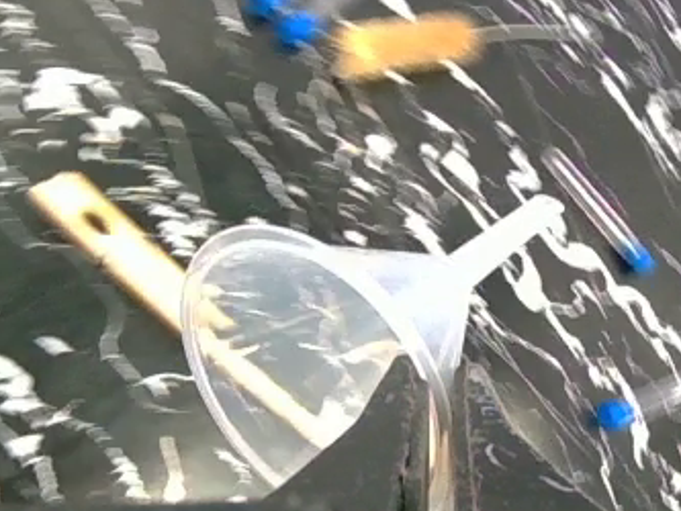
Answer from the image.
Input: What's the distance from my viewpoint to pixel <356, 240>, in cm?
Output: 39.4 cm
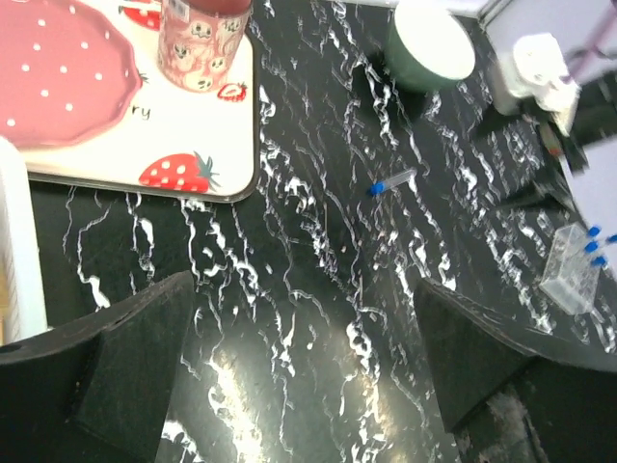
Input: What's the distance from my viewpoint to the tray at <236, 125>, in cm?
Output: 46.0 cm
